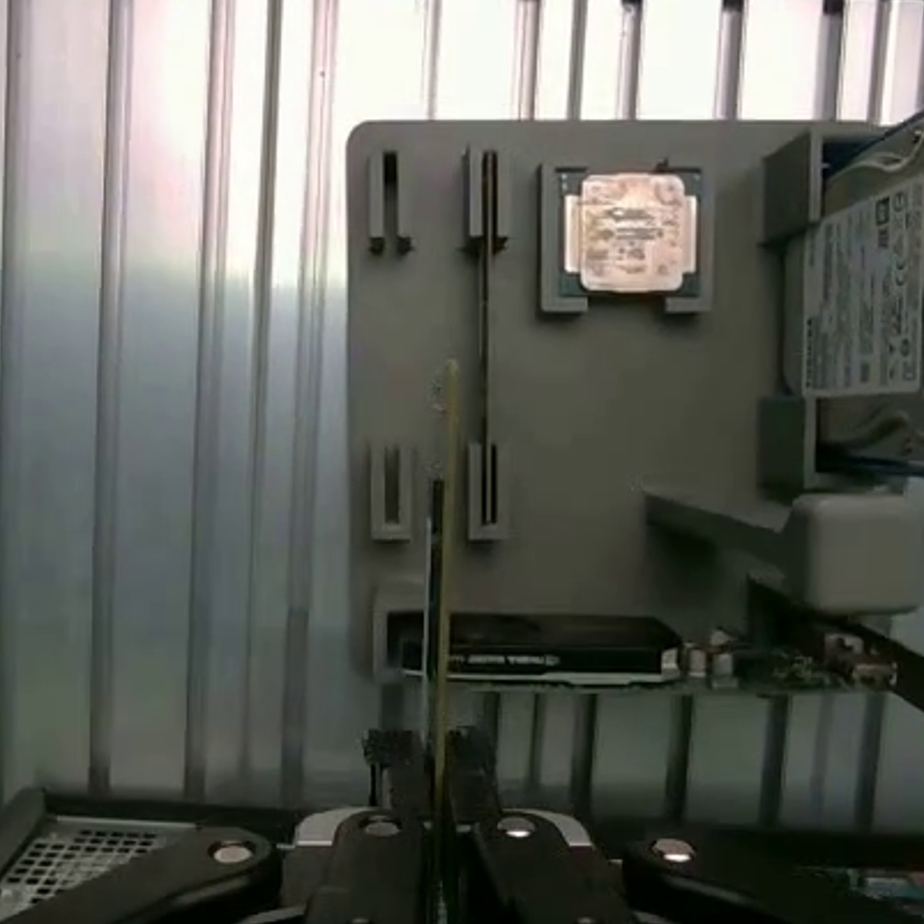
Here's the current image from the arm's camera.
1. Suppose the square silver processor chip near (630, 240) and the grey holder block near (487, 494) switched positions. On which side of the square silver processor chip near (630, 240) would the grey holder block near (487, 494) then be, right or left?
right
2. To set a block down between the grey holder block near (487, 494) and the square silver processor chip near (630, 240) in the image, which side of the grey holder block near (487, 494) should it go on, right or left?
right
